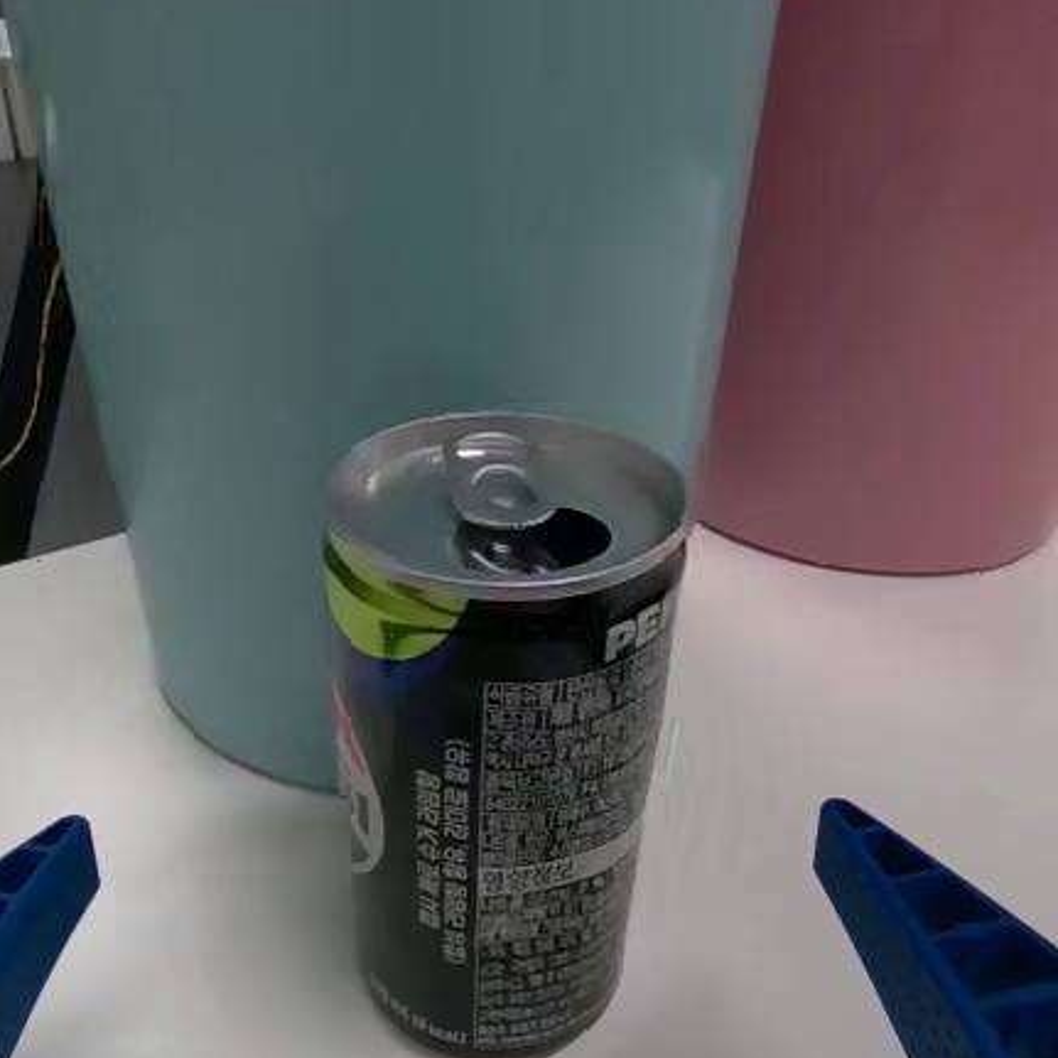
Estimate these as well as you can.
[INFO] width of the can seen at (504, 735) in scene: 0.05 meters
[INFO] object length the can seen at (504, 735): 0.11 meters
